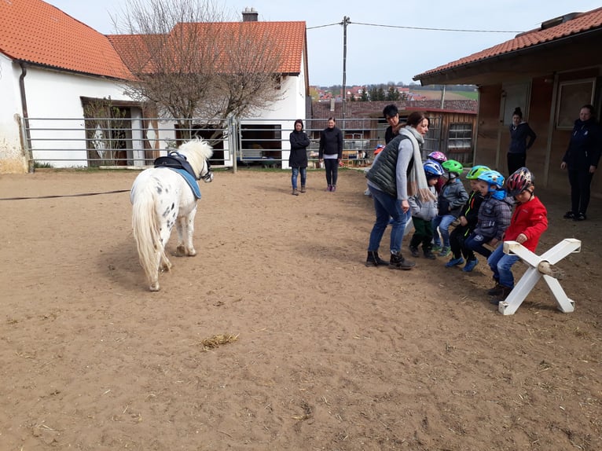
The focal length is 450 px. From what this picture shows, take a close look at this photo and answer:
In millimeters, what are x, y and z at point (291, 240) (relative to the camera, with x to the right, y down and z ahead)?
(-128, 217, 6371)

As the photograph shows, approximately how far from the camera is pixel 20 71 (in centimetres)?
1338

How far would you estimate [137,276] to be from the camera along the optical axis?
4.92 metres

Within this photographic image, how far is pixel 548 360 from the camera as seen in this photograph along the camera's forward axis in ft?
10.2

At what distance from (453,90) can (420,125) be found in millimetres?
69327

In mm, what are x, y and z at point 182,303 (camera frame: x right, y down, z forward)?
(-1098, 726, 4180)

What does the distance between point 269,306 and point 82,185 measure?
9.16m

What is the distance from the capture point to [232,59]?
1642cm

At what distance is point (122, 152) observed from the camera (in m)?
19.8

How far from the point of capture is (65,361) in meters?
3.16

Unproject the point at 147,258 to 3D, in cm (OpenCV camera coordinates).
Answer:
(-146, 31, 427)

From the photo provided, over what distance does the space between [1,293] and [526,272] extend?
4.90m

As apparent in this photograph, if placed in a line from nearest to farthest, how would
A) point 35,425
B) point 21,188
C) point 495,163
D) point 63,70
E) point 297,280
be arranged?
point 35,425, point 297,280, point 21,188, point 495,163, point 63,70

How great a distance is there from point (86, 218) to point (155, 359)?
17.5 feet

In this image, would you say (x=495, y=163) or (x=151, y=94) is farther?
(x=151, y=94)

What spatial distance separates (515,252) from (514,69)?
644 cm

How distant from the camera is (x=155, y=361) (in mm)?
3145

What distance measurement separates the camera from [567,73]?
9414mm

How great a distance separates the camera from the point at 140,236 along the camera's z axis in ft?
13.8

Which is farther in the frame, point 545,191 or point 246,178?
point 246,178

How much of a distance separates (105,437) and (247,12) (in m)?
25.5

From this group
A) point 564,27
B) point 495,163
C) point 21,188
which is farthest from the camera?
point 495,163
